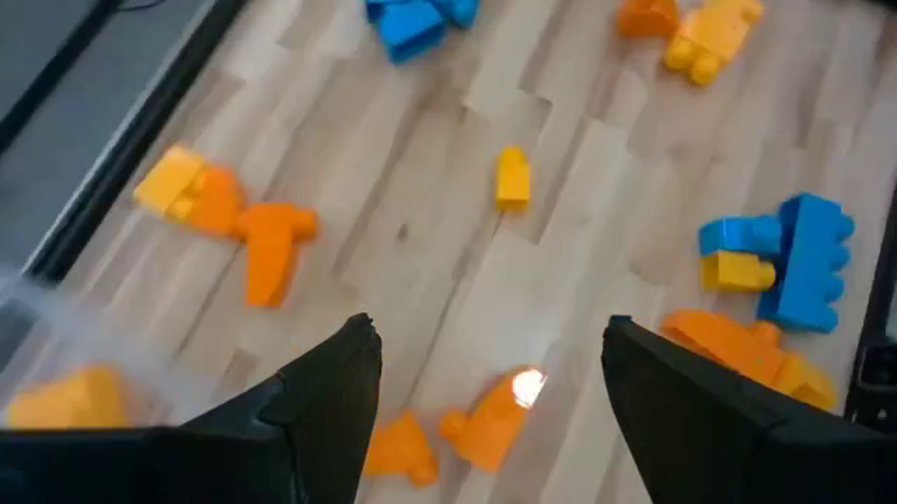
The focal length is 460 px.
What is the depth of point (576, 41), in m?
0.504
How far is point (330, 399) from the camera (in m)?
0.071
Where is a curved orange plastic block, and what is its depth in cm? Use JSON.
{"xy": [400, 454], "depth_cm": 37.3}
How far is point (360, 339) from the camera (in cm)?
9.0
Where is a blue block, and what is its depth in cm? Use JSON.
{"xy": [808, 287], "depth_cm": 41.3}
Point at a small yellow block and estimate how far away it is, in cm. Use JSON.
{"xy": [733, 270], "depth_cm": 41.4}
